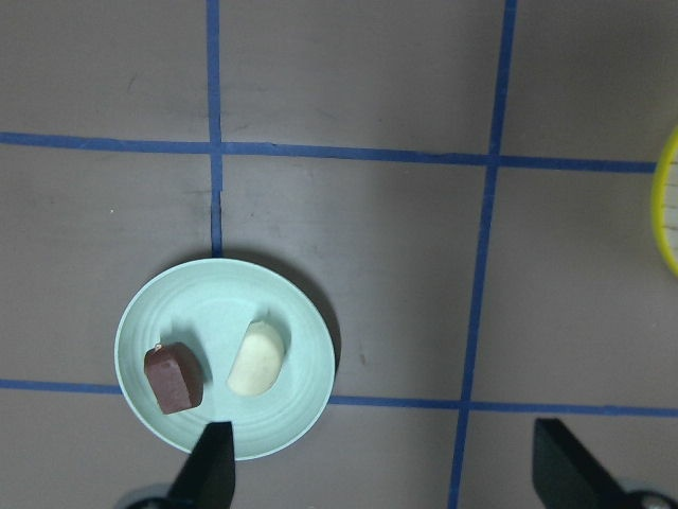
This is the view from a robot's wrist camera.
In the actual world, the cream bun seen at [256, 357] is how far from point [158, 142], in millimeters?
204 mm
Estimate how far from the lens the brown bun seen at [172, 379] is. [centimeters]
42.5 cm
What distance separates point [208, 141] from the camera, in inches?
16.6 in
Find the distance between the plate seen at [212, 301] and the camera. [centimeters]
45.2 cm
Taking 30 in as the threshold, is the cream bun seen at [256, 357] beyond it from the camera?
No
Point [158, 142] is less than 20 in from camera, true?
Yes
